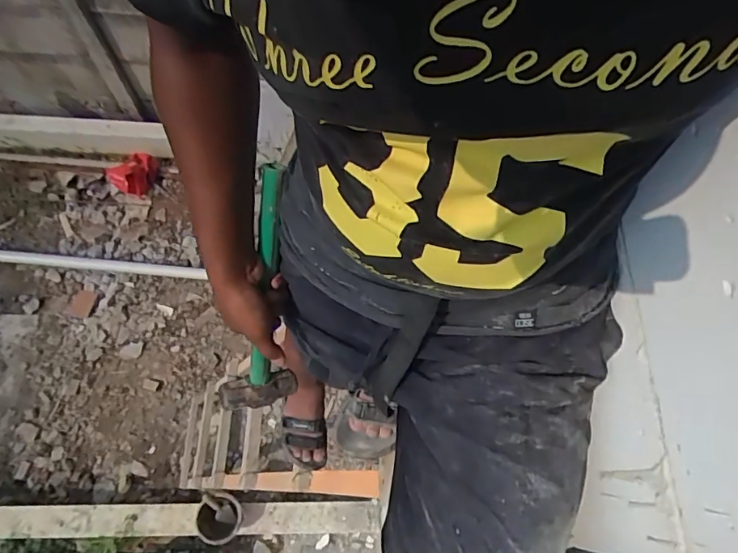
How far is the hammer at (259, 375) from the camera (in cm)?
58.3
